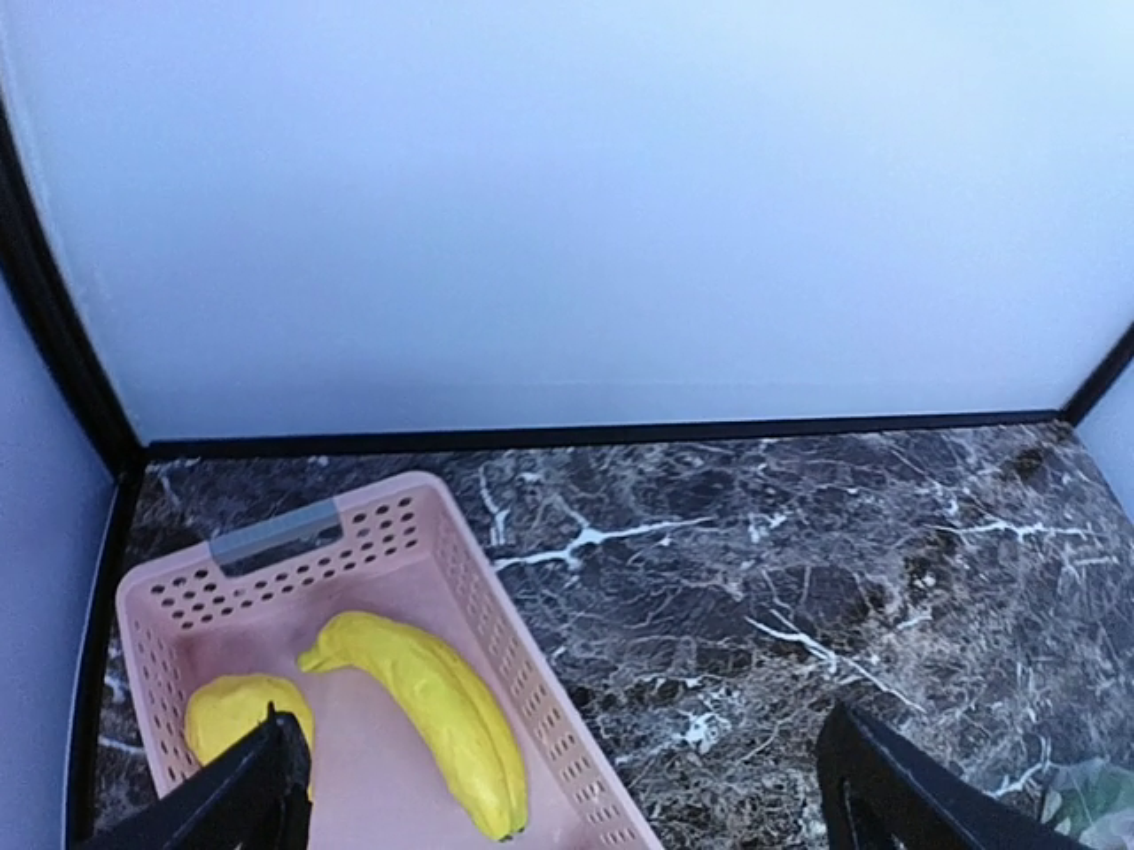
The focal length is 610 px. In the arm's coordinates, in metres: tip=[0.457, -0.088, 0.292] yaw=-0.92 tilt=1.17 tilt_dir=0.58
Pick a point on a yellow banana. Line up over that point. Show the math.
Yellow banana: at (433, 718)
Where the gripper would land: (487, 844)
Error right in the picture ~ -0.034 m
Error up in the picture ~ 0.060 m
Picture right, in the arm's axes = (cos(yaw), sin(yaw)) = (cos(-0.92), sin(-0.92)) = (0.606, -0.796)
Picture up, in the arm's axes = (-sin(yaw), cos(yaw)) = (0.796, 0.606)
Move = error right * picture right + error up * picture up = -0.034 * (0.606, -0.796) + 0.060 * (0.796, 0.606) = (0.027, 0.063) m
Goal = tip + move = (0.457, -0.088) + (0.027, 0.063) = (0.484, -0.025) m
Distance to move = sqrt(0.027**2 + 0.063**2) = 0.069 m
Lined up already (within 0.02 m)? 0.069 >= 0.02, so no
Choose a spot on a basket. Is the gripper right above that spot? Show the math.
Basket: at (530, 682)
Where the gripper would land: (487, 844)
Error right in the picture ~ 0.016 m
Error up in the picture ~ 0.086 m
Picture right, in the arm's axes = (cos(yaw), sin(yaw)) = (cos(-0.92), sin(-0.92)) = (0.606, -0.796)
Picture up, in the arm's axes = (-sin(yaw), cos(yaw)) = (0.796, 0.606)
Move = error right * picture right + error up * picture up = 0.016 * (0.606, -0.796) + 0.086 * (0.796, 0.606) = (0.078, 0.039) m
Goal = tip + move = (0.457, -0.088) + (0.078, 0.039) = (0.535, -0.049) m
Distance to move = sqrt(0.078**2 + 0.039**2) = 0.087 m
Lined up (within 0.02 m)? 0.087 >= 0.02, so no
